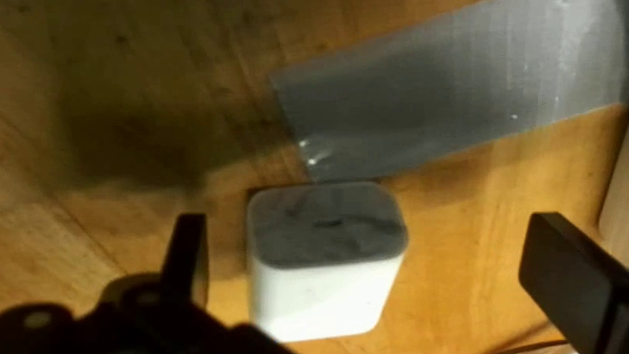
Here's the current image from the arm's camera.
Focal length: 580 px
What's the length of the vector from the spot at pixel column 123, row 160 to the spot at pixel column 81, row 199?
(a) 0.037 meters
(b) 0.019 meters
-> b
Work out how far the spot at pixel column 81, row 199 is from the camera's viewpoint.
(a) 0.229 meters
(b) 0.148 meters
-> b
What's the distance from my viewpoint to the spot at pixel column 123, row 160?
(a) 0.307 meters
(b) 0.140 meters
(c) 0.064 meters
-> b
Camera-to-spot at pixel column 624, row 32 range?
(a) 0.140 meters
(b) 0.077 meters
(c) 0.255 meters
(d) 0.042 meters
-> a
What's the distance to the spot at pixel column 34, row 231 from the camera position?
(a) 0.155 meters
(b) 0.236 meters
-> a
From the camera, how far is the spot at pixel column 0, row 89?
(a) 0.119 meters
(b) 0.077 meters
(c) 0.182 meters
(d) 0.050 meters
-> a
What is the distance between the camera and the spot at pixel column 33, row 314?
(a) 0.098 meters
(b) 0.146 meters
-> a
What's the camera's distance to the spot at pixel column 301, row 326?
(a) 0.162 meters
(b) 0.235 meters
-> a
